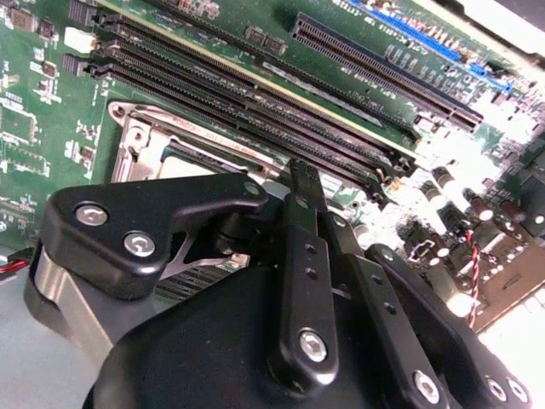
the spot at pixel <377, 378> depth (centimeters): 7.1
Euclidean distance the spot at pixel <536, 110> to the spot at pixel <318, 251> (centimeters): 13.2
the spot at pixel <536, 110> observed depth (centimeters): 14.9
the spot at pixel <398, 66> depth estimate (centimeters): 14.2
